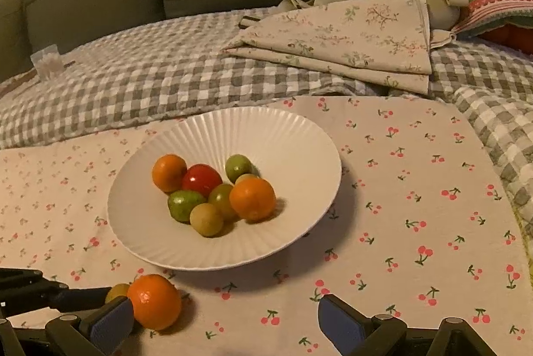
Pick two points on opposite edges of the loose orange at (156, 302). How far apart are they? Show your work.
True span ≈ 4.1 cm
Opposite edges: (146, 274), (165, 328)
Apparent span = √((165 − 146)² + (328 − 274)²) = 57 px
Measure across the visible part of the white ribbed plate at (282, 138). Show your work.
True span ≈ 20.6 cm
Opposite edges: (108, 219), (339, 159)
Apparent span = √((339 − 108)² + (219 − 159)²) = 239 px
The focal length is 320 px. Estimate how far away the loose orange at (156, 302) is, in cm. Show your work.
Distance = focal length × true span / apparent span = 320 × 4.1 / 57 = 23.0 cm
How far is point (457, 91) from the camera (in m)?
0.310
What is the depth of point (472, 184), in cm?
22.4
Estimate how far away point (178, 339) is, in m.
0.223
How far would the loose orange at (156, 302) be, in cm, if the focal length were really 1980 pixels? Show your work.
Distance = focal length × true span / apparent span = 1980 × 4.1 / 57 = 142.4 cm
